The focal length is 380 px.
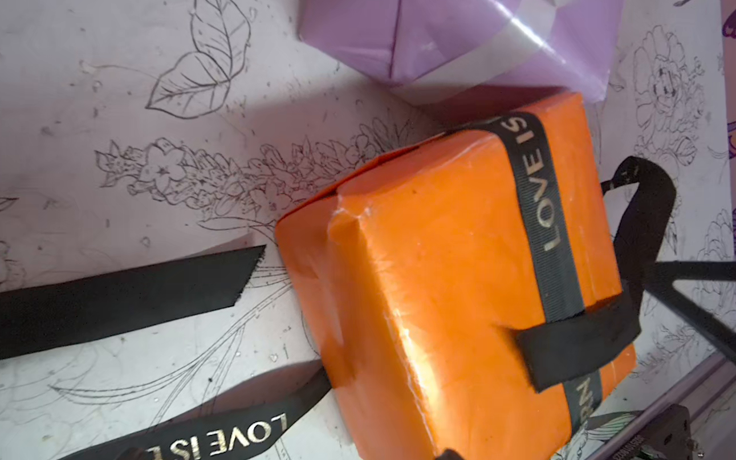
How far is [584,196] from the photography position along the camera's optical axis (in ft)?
0.638

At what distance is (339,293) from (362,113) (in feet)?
0.366

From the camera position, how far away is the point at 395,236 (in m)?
0.134

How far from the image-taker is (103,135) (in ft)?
0.472

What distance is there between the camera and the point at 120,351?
14.5 cm

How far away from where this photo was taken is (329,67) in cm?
21.1

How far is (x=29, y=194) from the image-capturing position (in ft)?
0.419

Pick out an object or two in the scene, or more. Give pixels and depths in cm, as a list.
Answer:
- orange box [447,304]: 14.6 cm

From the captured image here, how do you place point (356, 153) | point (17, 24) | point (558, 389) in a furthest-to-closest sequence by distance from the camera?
point (356, 153) > point (558, 389) > point (17, 24)

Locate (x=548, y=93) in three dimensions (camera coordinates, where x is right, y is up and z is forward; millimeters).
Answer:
(82, 60, 206)

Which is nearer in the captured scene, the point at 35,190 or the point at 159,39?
the point at 35,190

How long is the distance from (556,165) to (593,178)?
2.8 centimetres

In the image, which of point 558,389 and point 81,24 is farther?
point 558,389

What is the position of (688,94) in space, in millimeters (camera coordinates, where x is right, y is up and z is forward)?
(310, 124, 459)

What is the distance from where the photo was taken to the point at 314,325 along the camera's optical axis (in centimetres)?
18.7

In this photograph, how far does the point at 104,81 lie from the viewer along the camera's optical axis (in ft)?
0.476

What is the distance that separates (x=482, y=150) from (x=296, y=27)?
11.3cm

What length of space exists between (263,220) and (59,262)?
8.9cm
